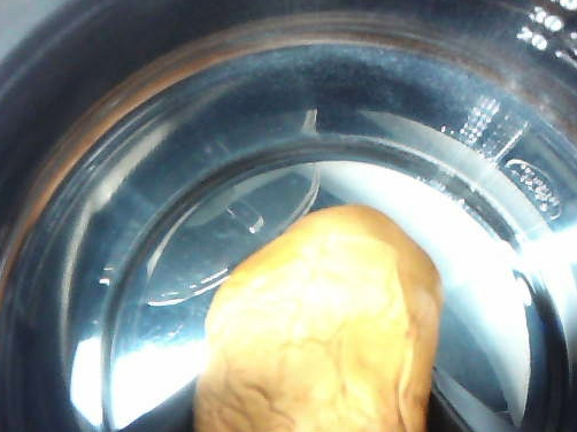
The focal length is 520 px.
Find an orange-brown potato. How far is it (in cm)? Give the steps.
Position in the image: (320, 331)
Endpoints: (203, 364), (431, 384)
Apparent span = √((431 - 203)² + (384 - 364)²) = 229 px
True span ≈ 4.3 cm
Depth = focal length · true span / apparent span = 520 · 4.3 / 229 = 9.8 cm
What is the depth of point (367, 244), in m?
0.10
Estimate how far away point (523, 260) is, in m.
0.16
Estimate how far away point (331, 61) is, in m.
0.15
